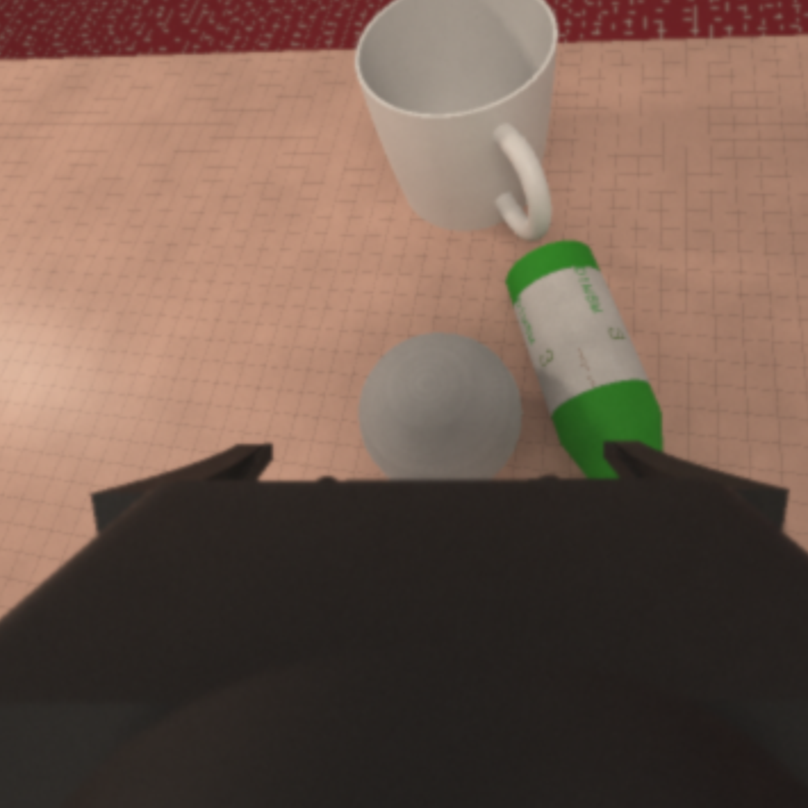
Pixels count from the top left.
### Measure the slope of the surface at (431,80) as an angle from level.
85 degrees

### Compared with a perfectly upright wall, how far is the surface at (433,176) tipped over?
4 degrees

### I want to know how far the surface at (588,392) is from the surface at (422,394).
2.6 inches

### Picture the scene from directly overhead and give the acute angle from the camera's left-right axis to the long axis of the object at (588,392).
78 degrees

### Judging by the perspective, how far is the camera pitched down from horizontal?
66 degrees

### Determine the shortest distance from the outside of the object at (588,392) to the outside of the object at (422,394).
0.5 inches

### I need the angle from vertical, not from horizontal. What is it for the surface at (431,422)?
65 degrees

